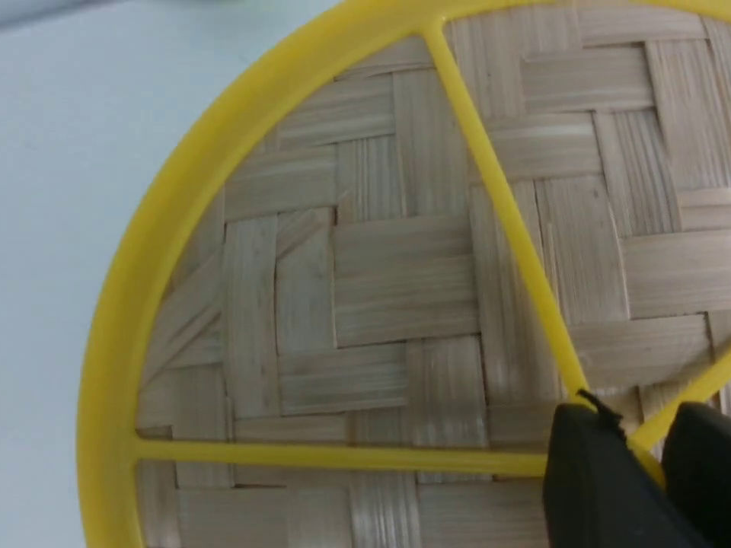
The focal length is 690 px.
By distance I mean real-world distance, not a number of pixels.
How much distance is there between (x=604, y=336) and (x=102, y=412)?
0.108 m

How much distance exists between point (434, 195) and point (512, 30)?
4.1 centimetres

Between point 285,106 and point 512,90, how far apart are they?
0.163 ft

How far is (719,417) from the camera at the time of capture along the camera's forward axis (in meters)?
0.113

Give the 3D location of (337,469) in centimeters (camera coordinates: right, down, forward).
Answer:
(-0.6, 4.0, 14.0)

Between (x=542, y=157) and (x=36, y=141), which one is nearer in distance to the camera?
(x=542, y=157)

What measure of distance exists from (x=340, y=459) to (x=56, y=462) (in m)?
0.337

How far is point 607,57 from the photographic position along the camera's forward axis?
0.146m

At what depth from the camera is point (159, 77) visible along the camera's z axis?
467 mm

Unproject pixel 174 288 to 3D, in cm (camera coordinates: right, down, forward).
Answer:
(-4.2, 0.3, 15.3)

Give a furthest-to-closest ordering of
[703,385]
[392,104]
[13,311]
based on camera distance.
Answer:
[13,311], [392,104], [703,385]

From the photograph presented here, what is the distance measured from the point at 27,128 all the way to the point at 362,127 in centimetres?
39.4

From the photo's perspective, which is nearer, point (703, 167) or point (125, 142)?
point (703, 167)

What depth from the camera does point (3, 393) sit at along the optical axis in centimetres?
42.5

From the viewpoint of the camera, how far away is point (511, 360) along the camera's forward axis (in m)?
0.135

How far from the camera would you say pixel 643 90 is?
14.4 cm

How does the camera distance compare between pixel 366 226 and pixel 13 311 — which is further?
pixel 13 311

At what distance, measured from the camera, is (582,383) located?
13.0cm

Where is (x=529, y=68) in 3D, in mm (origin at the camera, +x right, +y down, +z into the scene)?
(35, -44, 148)

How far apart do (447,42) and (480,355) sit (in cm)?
6.9

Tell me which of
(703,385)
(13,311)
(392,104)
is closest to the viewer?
(703,385)

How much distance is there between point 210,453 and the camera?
0.481 feet

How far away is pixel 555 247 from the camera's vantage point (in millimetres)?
137
